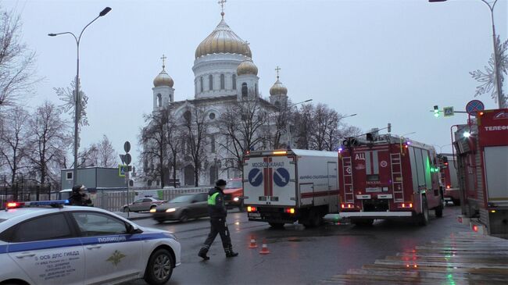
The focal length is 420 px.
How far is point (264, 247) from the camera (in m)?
10.086
